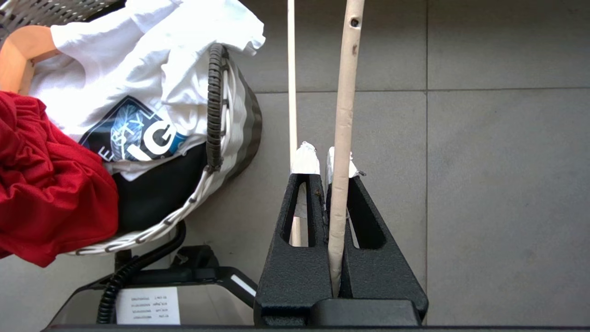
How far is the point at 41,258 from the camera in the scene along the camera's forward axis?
13.09 inches

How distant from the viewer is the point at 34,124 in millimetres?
314

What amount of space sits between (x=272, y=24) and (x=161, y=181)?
0.464 meters

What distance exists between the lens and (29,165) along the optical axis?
30.5 centimetres

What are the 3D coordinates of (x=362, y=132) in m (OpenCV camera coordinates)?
(0.142, -0.076, 0.671)

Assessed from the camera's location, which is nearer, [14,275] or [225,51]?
[225,51]

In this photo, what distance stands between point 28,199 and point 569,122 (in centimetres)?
94.1

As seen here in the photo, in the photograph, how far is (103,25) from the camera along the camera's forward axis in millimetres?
344

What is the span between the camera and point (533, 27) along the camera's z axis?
64.1cm

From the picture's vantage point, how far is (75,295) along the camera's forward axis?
46.1 centimetres

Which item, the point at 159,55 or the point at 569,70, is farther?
the point at 569,70

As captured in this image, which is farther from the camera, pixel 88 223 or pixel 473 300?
pixel 473 300

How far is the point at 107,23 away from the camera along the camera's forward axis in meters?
0.343

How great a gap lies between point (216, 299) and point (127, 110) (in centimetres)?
29.4

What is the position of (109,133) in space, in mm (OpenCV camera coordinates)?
(-225, -40, 355)

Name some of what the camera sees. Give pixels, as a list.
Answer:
- cream-white hanger (343, 115)

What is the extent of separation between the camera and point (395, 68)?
2.166ft

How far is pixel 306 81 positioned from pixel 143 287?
1.652 ft
